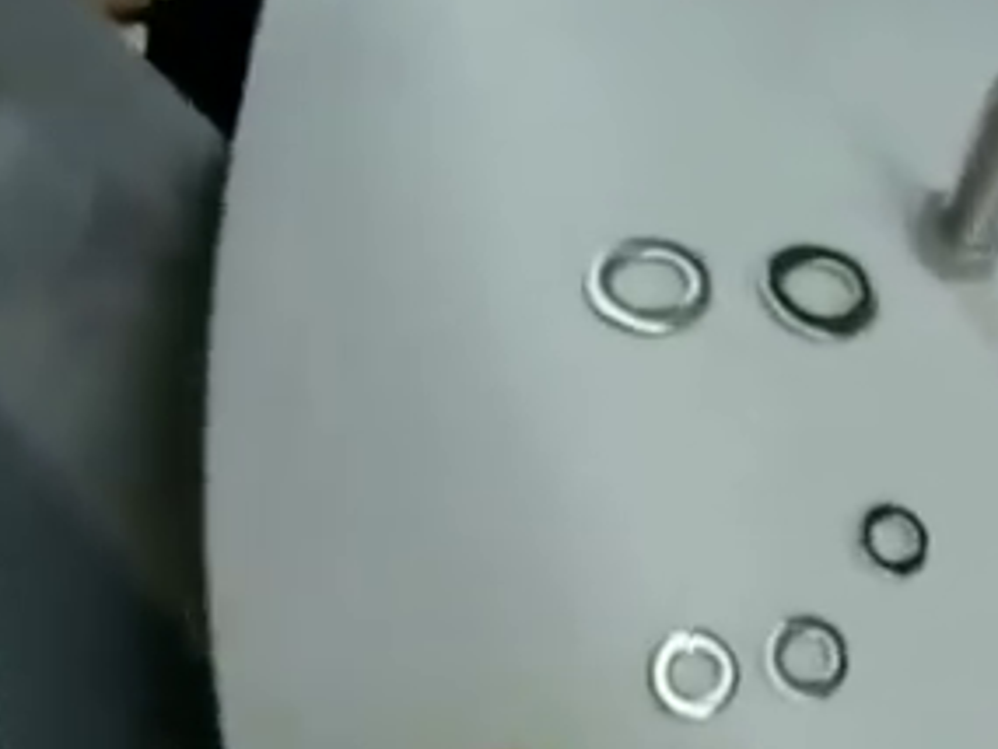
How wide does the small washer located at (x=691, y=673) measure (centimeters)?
1.9 cm.
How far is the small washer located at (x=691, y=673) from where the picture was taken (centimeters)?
15.0 cm.
